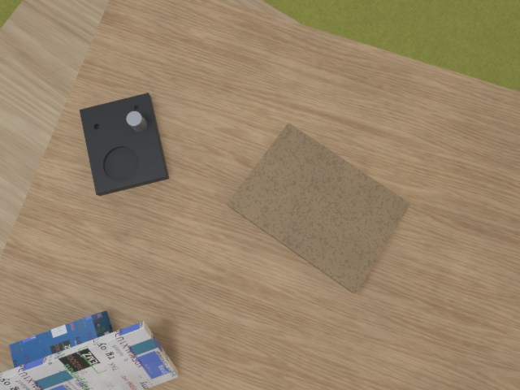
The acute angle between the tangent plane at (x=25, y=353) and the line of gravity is 90 deg.
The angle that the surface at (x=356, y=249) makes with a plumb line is 80 deg.
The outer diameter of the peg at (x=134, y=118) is 1.5 cm.
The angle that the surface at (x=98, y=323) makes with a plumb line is 0 deg.
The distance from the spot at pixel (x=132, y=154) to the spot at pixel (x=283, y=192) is 15.8 cm.
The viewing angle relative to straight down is 9 deg.
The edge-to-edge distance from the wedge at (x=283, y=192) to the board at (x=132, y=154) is 6.7 cm.
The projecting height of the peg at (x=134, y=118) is 2.0 cm.
